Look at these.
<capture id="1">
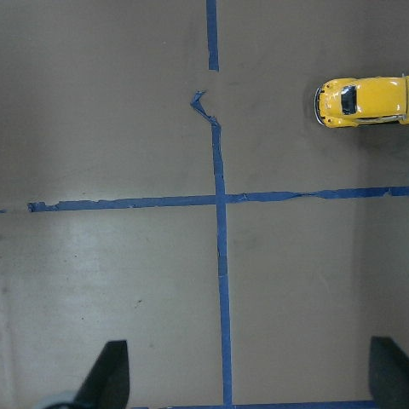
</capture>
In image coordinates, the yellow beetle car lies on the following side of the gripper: right.
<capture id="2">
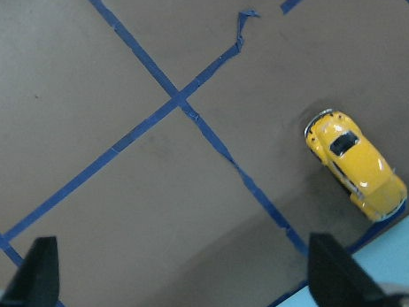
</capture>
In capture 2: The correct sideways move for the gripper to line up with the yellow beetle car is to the right.
